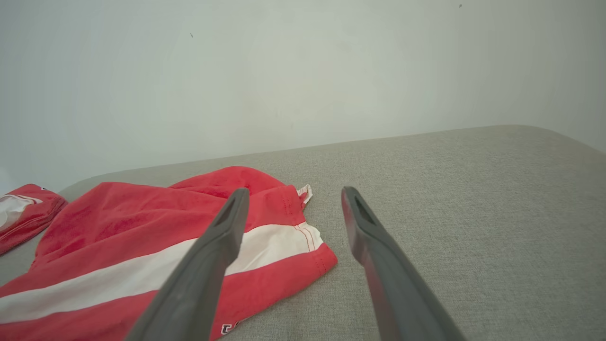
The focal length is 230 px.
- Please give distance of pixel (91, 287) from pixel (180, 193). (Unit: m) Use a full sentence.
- As the crow flies, pixel (91, 287) to pixel (180, 193) is 0.113 metres.
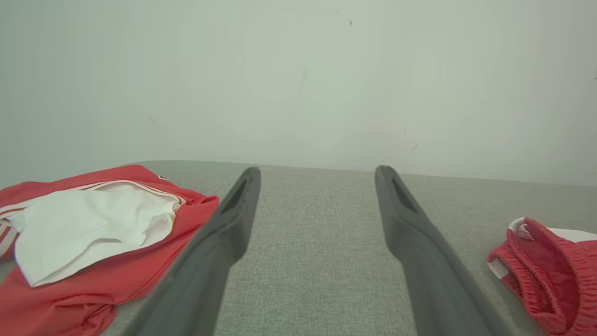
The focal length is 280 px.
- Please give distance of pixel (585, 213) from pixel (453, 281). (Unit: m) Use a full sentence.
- As the crow flies, pixel (585, 213) to pixel (453, 281) is 0.520 metres.
